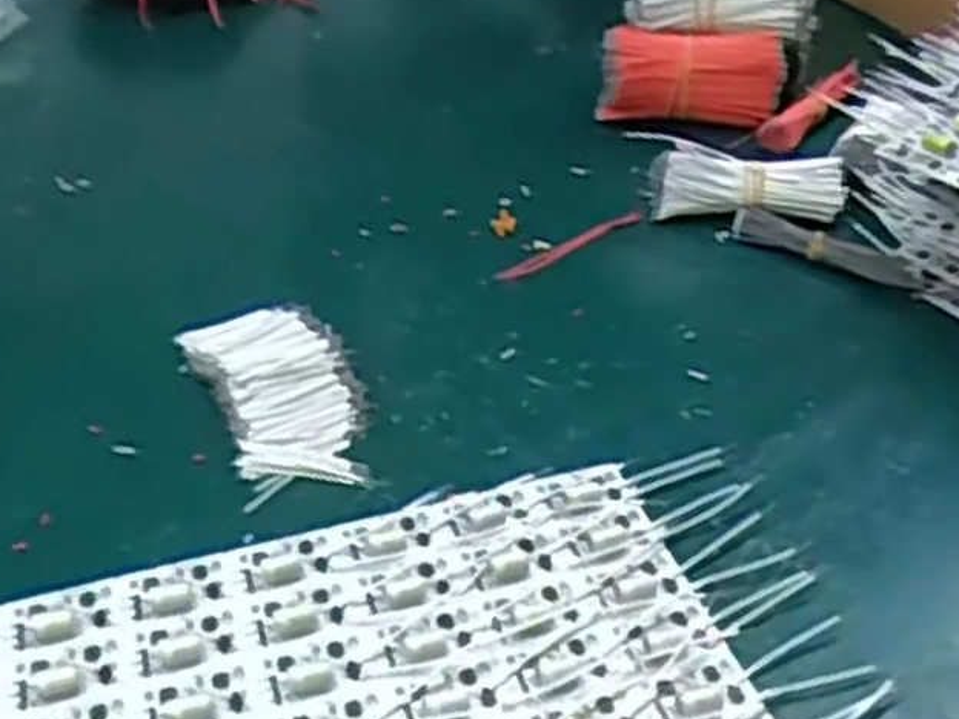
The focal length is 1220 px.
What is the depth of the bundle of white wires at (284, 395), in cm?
46.4
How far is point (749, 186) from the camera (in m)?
0.567
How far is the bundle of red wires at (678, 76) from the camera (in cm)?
65.0
